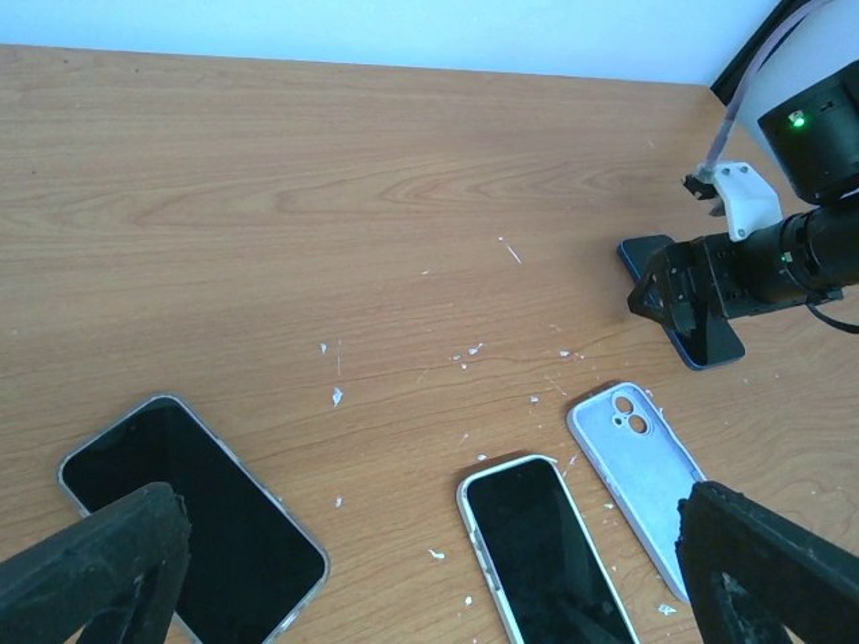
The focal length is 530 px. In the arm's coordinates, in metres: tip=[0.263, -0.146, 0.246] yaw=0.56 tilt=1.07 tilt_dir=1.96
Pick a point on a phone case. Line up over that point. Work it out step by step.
Phone case: at (646, 466)
Going straight down, the gripper lands at: (307, 630)
Error right in the picture ≈ 0.237 m
Error up in the picture ≈ 0.113 m
Picture right, in the arm's axes = (cos(yaw), sin(yaw)) = (cos(0.56), sin(0.56)) = (0.847, 0.531)
Picture up, in the arm's axes = (-sin(yaw), cos(yaw)) = (-0.531, 0.847)
Move = error right × picture right + error up × picture up = 0.237 × (0.847, 0.531) + 0.113 × (-0.531, 0.847) = (0.141, 0.222) m
Target = tip + move = (0.263, -0.146) + (0.141, 0.222) = (0.404, 0.076) m
Length of the move = √(0.141² + 0.222²) = 0.263 m
Already lined up (within 0.02 m)? 0.263 ≥ 0.02, so no
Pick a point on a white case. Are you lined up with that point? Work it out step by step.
White case: at (502, 604)
Going straight down, the gripper lands at: (307, 630)
Error right in the picture ≈ 0.111 m
Error up in the picture ≈ 0.015 m
Picture right, in the arm's axes = (cos(yaw), sin(yaw)) = (cos(0.56), sin(0.56)) = (0.847, 0.531)
Picture up, in the arm's axes = (-sin(yaw), cos(yaw)) = (-0.531, 0.847)
Move = error right × picture right + error up × picture up = 0.111 × (0.847, 0.531) + 0.015 × (-0.531, 0.847) = (0.086, 0.072) m
Target = tip + move = (0.263, -0.146) + (0.086, 0.072) = (0.349, -0.074) m
Length of the move = √(0.086² + 0.072²) = 0.112 m
Lined up (within 0.02 m)? 0.112 ≥ 0.02, so no
